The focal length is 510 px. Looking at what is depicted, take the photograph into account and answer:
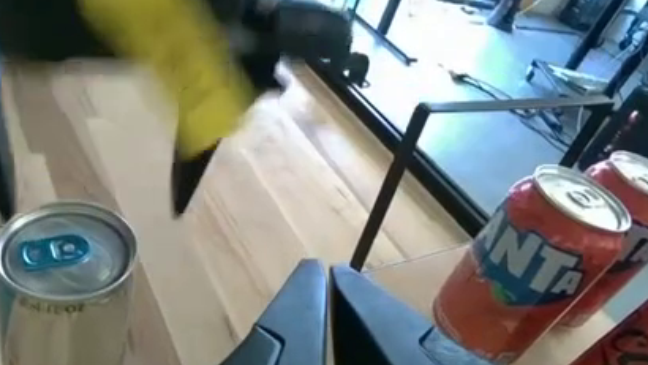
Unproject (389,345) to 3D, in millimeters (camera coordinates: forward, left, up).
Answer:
(68, -9, -22)

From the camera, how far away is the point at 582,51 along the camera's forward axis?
3.903 m

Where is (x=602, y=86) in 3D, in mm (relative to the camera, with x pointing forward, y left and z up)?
(3540, -1844, 639)

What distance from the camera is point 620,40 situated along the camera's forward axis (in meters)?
4.260

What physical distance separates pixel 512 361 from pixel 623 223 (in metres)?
0.114

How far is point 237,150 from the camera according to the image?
512 millimetres

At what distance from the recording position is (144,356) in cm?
31.0

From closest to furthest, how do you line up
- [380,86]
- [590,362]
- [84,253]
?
[84,253] < [590,362] < [380,86]

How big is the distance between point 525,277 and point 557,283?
0.052 feet

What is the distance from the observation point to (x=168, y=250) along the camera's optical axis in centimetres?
38.3

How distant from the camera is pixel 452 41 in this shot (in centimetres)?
406.3

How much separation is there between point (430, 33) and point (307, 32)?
13.384 ft

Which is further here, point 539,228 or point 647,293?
point 647,293

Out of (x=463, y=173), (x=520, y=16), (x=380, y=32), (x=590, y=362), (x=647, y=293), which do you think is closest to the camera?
(x=590, y=362)

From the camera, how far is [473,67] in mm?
3757

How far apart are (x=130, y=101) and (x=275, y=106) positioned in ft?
0.550

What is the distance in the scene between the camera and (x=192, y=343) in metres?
0.329

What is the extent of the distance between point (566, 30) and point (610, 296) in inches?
229.35

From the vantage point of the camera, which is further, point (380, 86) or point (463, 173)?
point (380, 86)

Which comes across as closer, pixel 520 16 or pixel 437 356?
pixel 437 356

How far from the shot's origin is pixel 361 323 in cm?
7.6

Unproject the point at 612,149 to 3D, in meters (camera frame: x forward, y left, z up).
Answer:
(2.880, -1.554, 0.178)

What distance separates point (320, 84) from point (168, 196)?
0.324 metres
